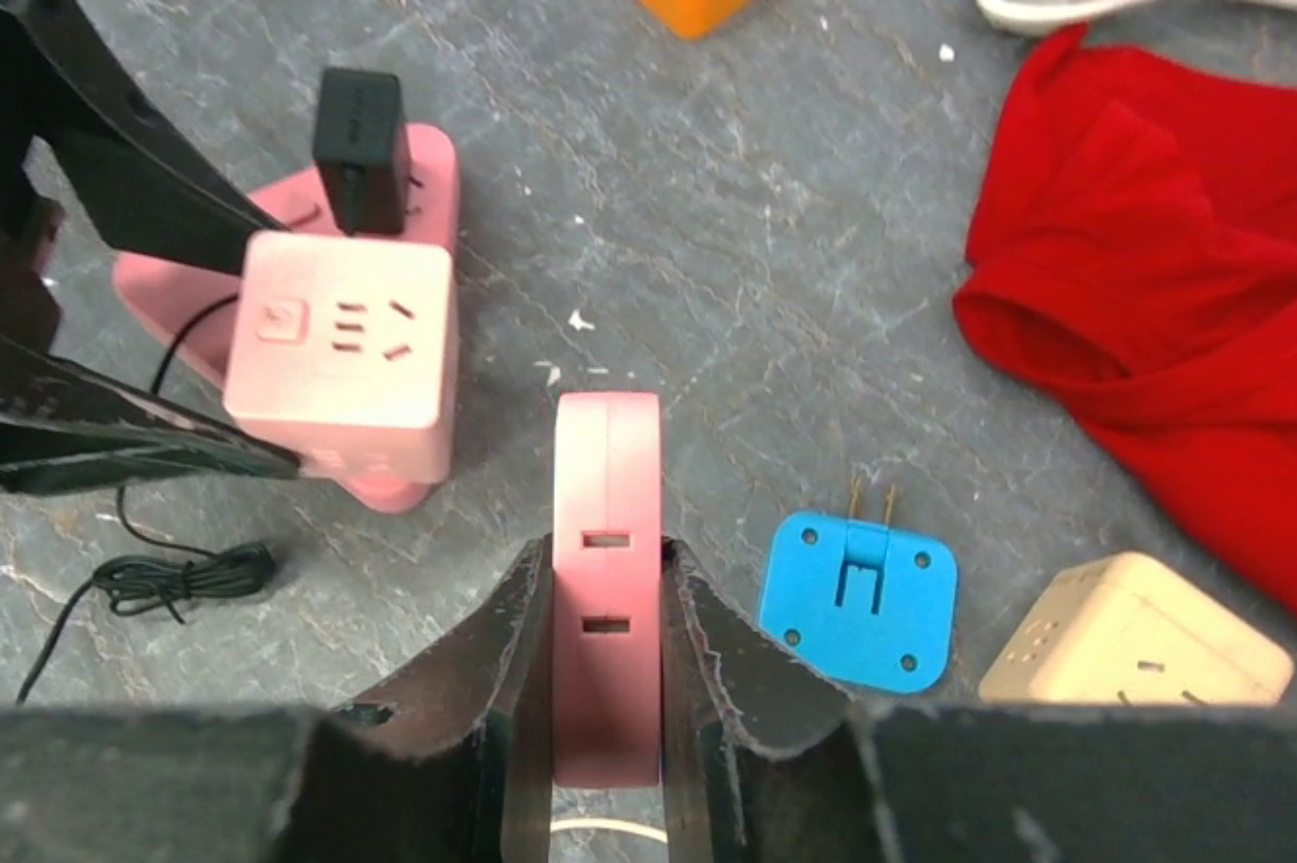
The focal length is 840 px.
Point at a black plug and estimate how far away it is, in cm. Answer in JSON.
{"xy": [362, 148], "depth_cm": 26.9}
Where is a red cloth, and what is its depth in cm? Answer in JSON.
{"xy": [1202, 292], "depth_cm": 28.0}
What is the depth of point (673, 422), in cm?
32.5
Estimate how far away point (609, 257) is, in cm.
34.5
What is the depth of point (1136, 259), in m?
0.288
